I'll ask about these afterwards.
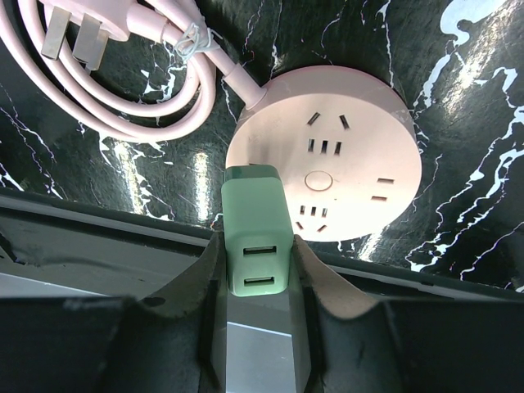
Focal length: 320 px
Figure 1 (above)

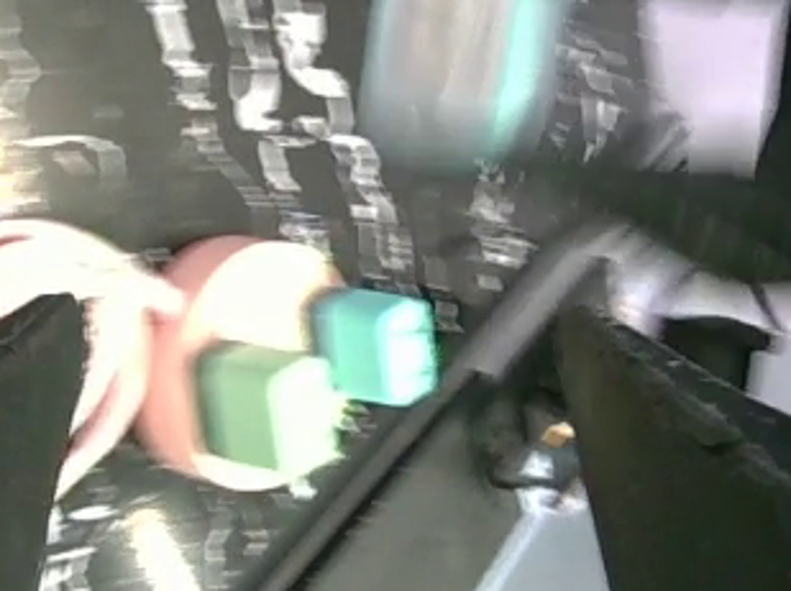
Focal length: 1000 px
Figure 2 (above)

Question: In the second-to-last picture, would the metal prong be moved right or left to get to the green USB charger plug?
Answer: Right.

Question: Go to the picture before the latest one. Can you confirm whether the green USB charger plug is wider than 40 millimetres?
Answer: Nope.

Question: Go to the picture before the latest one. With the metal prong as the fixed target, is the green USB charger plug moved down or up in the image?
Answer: Up.

